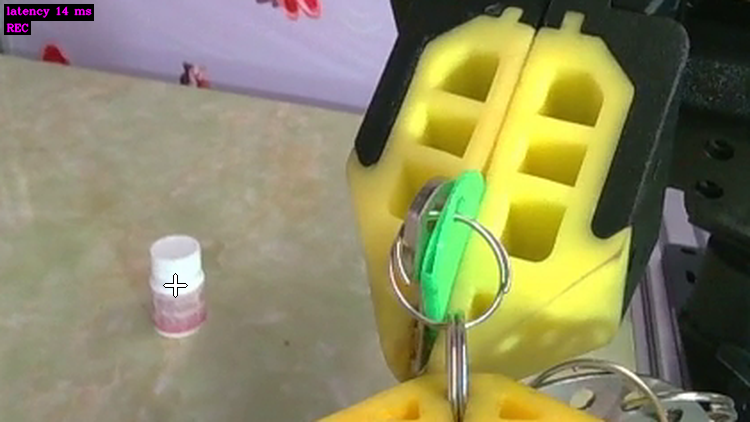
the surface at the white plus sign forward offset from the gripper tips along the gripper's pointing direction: 22 cm
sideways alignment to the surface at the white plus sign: 15 cm left
